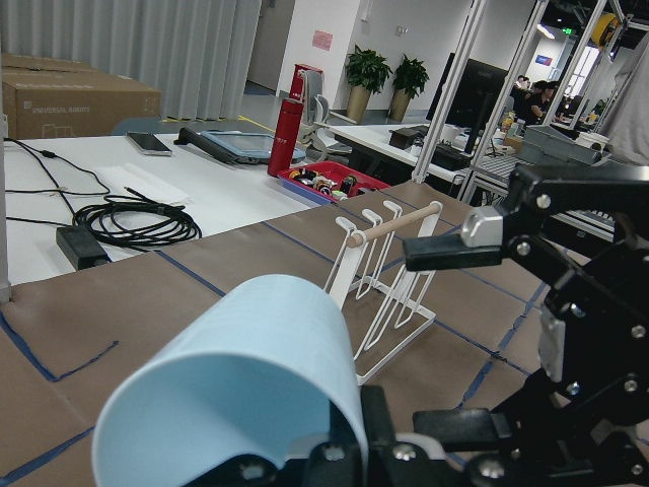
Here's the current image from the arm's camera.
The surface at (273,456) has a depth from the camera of 0.172m.
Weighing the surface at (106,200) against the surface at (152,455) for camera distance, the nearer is the surface at (152,455).
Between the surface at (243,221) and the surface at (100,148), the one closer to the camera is the surface at (243,221).
